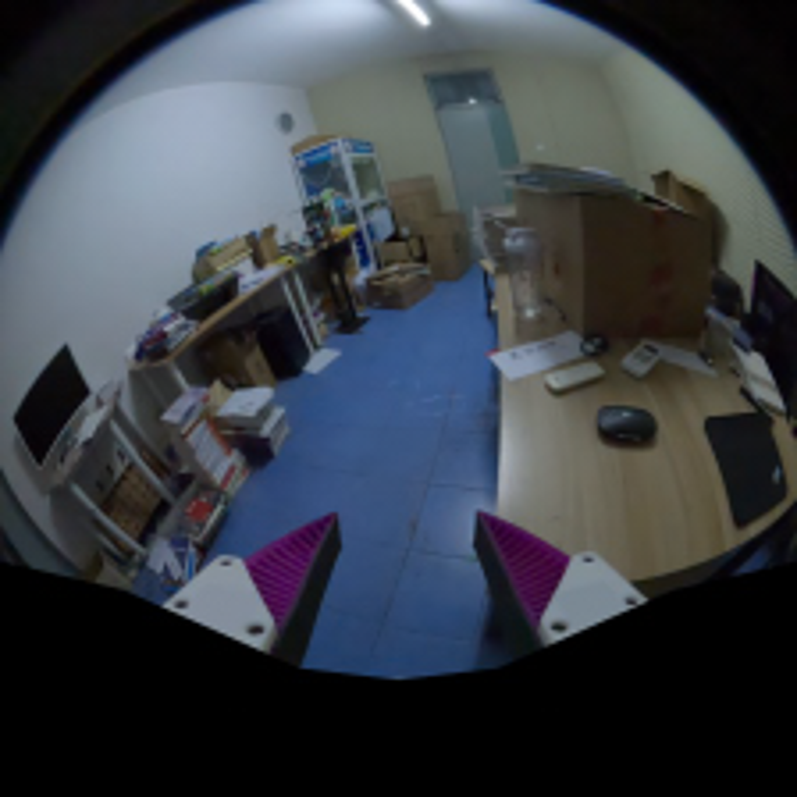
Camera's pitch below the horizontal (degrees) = 38
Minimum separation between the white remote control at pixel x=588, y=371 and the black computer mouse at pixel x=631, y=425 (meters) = 0.081
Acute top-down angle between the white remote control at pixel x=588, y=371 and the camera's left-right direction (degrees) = 10
